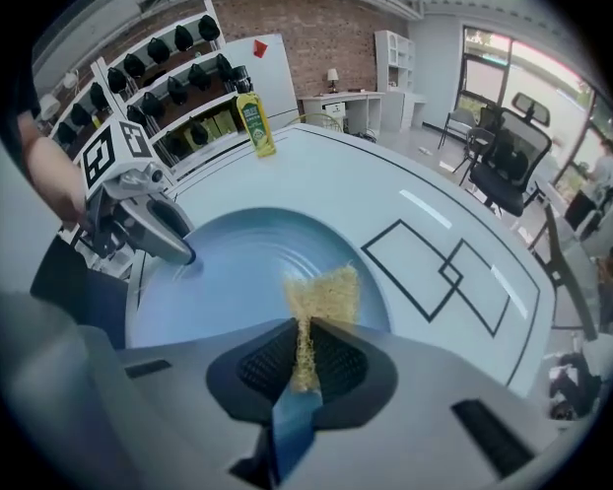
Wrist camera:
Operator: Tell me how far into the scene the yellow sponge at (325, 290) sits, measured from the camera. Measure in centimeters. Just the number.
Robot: 12.0
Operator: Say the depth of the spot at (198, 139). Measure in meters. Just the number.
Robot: 0.989
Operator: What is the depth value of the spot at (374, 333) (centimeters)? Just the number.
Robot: 6.9
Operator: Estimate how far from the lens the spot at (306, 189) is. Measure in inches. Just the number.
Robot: 8.8
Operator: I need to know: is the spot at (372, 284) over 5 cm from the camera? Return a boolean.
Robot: true
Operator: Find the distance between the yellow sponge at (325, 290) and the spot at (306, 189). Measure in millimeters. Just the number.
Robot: 162
